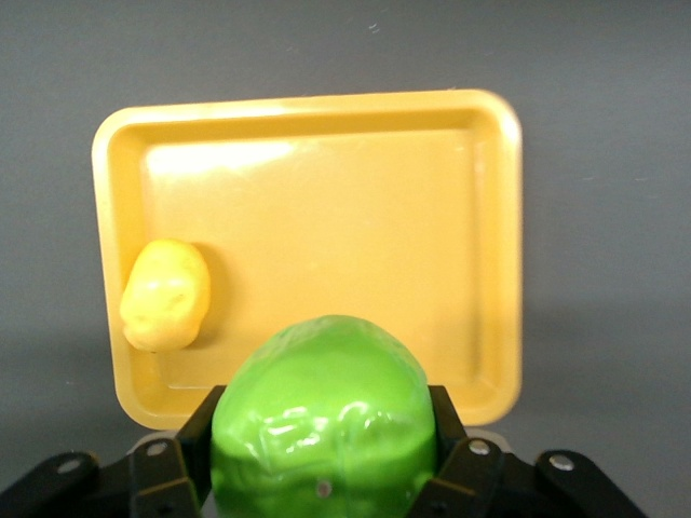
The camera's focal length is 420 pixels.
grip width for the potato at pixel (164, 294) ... 0.060 m
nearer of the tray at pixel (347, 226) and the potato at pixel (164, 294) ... the potato
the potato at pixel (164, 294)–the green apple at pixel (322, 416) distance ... 0.223 m
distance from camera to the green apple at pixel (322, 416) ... 0.110 m
